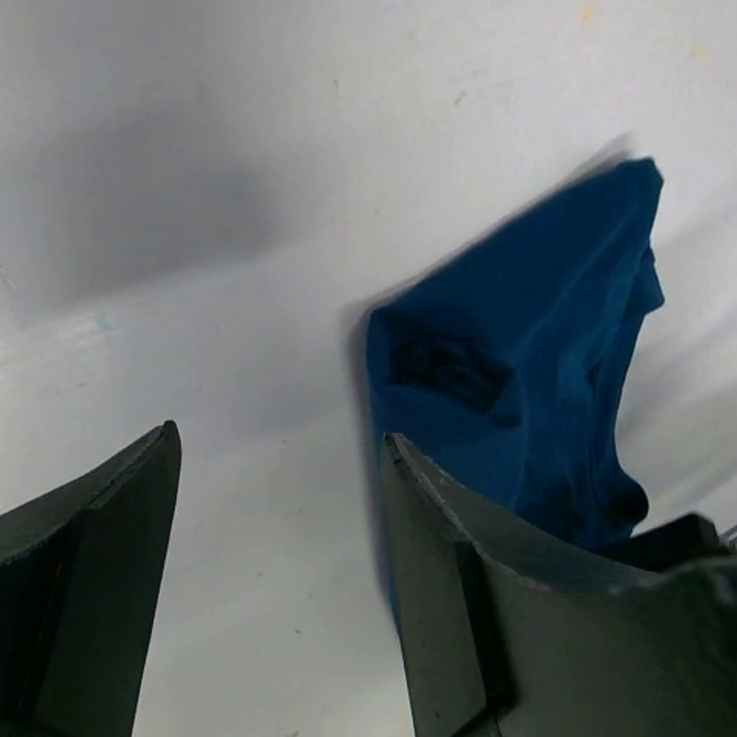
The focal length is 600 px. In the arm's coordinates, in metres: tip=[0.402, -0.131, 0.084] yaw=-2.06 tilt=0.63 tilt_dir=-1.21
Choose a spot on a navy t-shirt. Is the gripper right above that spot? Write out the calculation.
Navy t-shirt: pixel (521, 369)
Spot straight below the gripper: (197, 345)
Error right in the picture ≈ 0.143 m
Error up in the picture ≈ -0.029 m
Picture right, in the arm's axes = (cos(yaw), sin(yaw)) = (cos(-2.06), sin(-2.06)) = (-0.470, -0.883)
Picture up, in the arm's axes = (-sin(yaw), cos(yaw)) = (0.883, -0.470)
Move = error right × picture right + error up × picture up = 0.143 × (-0.470, -0.883) + (-0.029) × (0.883, -0.470) = (-0.093, -0.113) m
New position = tip + move = (0.402, -0.131) + (-0.093, -0.113) = (0.309, -0.244) m
Distance to move = √((-0.093)² + (-0.113)²) = 0.146 m
Lined up (within 0.02 m)? 0.146 ≥ 0.02, so no
